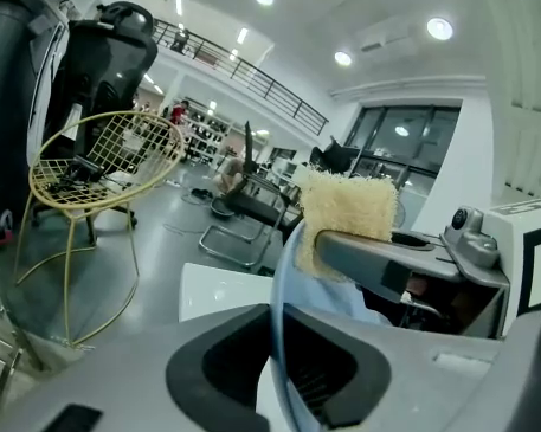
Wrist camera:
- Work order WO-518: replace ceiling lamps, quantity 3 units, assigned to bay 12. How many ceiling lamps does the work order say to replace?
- 3 units
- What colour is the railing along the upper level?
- The railing is black.
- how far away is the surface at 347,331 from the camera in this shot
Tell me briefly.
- It's 66 millimeters away.
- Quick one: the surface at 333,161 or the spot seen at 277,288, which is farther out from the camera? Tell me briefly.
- The surface at 333,161 is further.
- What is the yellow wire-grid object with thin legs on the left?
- A wire chair
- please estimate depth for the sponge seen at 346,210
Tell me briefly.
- It's 133 millimeters away.
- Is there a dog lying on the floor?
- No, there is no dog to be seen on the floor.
